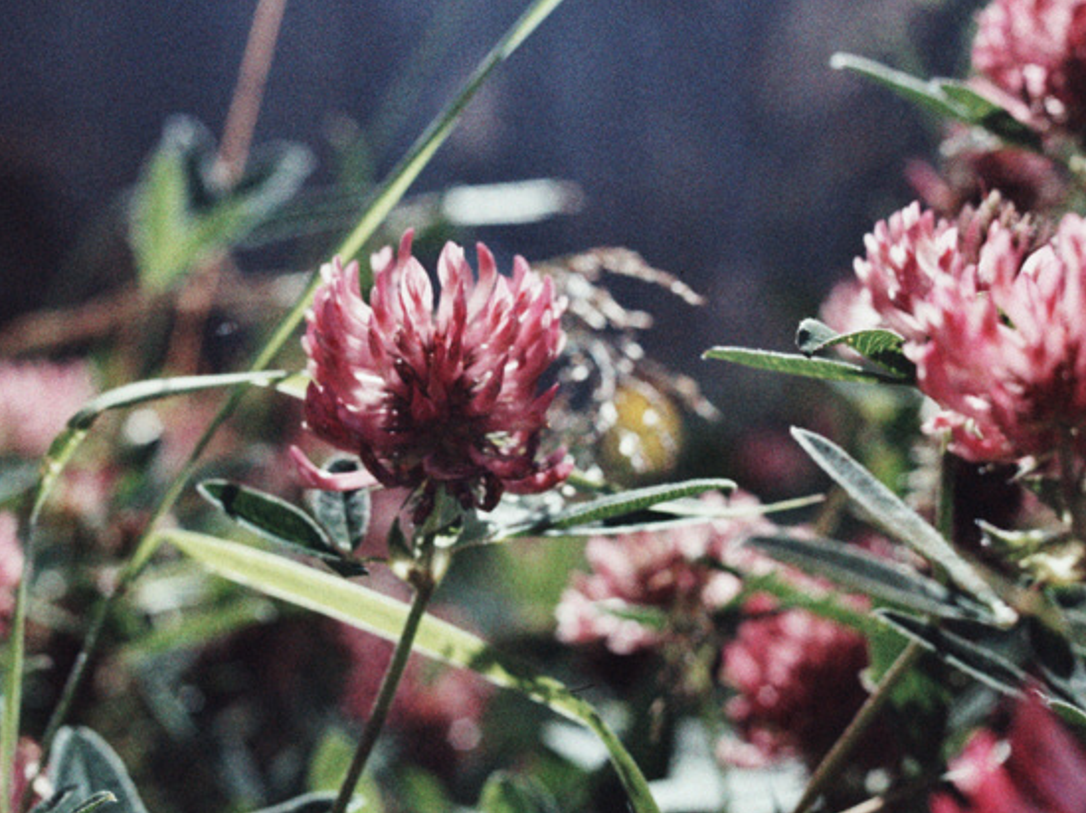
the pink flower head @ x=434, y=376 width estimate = 2.9 centimeters
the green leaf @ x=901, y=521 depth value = 17.2 centimeters
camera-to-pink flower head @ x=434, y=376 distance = 17.8 centimeters
